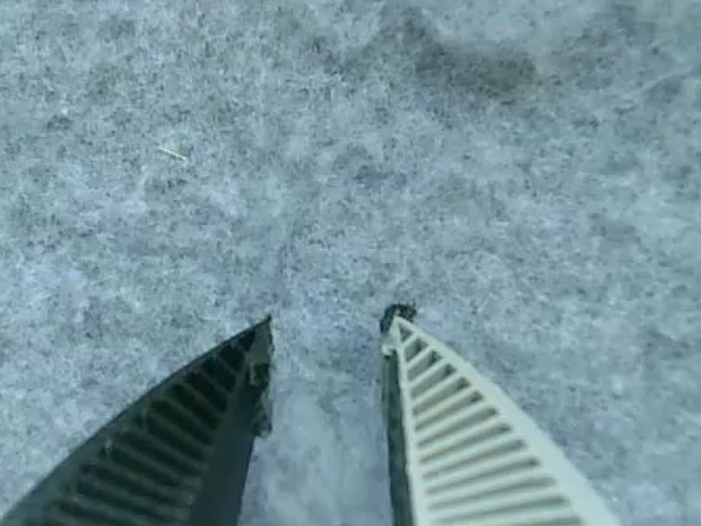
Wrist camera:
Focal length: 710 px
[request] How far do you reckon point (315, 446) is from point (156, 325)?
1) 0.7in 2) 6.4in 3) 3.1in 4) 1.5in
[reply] 4) 1.5in
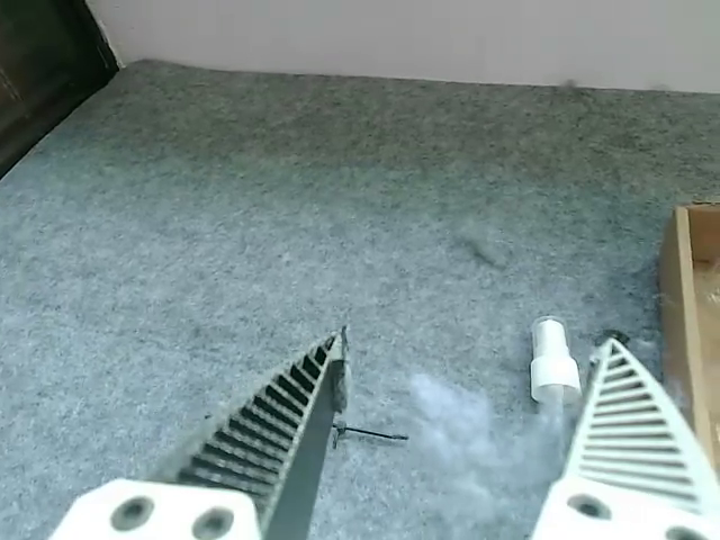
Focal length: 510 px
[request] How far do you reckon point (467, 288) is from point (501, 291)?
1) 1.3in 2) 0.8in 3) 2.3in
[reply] 2) 0.8in
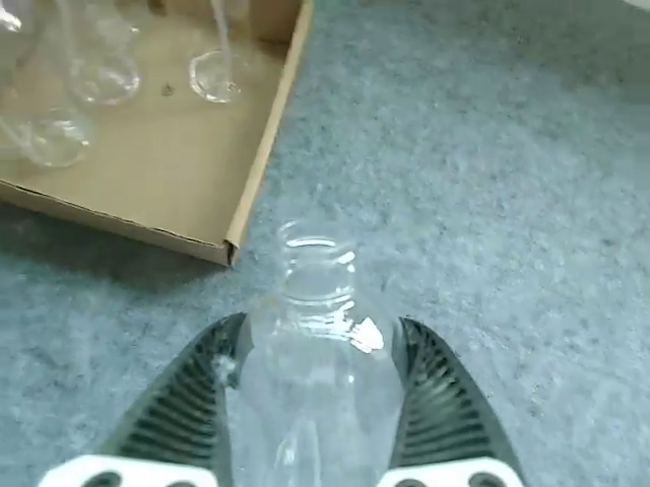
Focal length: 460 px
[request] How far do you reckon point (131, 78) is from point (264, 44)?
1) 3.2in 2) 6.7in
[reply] 1) 3.2in
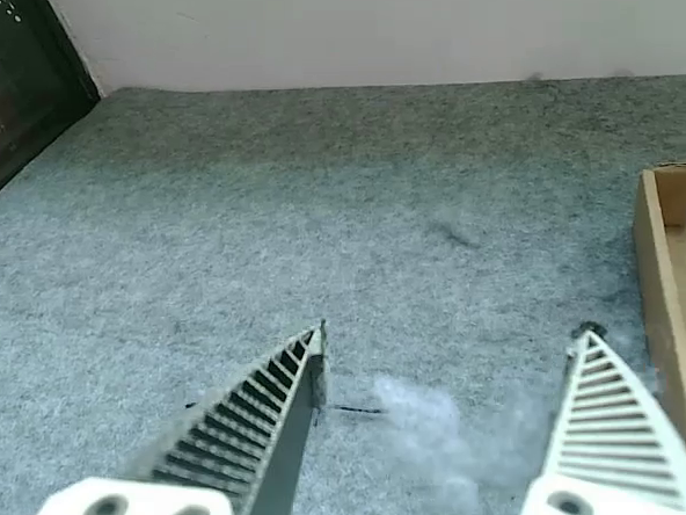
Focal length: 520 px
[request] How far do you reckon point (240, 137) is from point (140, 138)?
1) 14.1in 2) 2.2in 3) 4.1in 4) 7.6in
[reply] 3) 4.1in
